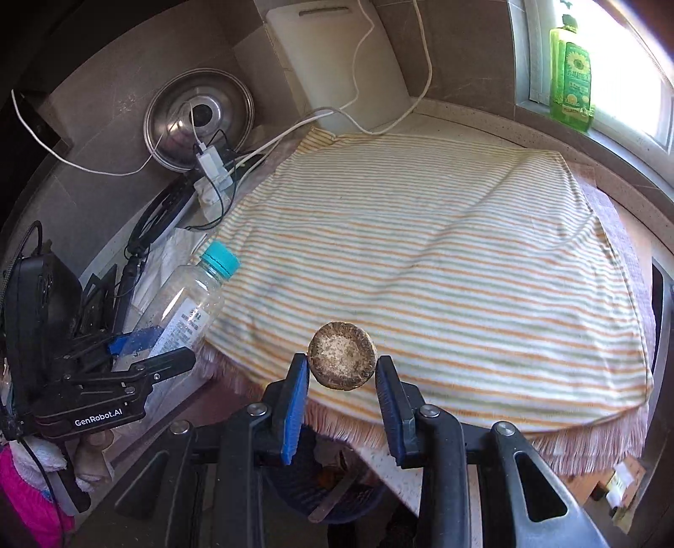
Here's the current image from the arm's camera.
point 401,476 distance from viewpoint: 16 cm
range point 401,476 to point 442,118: 69 cm
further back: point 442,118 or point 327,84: point 442,118
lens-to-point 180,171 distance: 53 cm
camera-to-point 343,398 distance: 20 cm
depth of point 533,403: 14 cm
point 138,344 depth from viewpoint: 16 cm
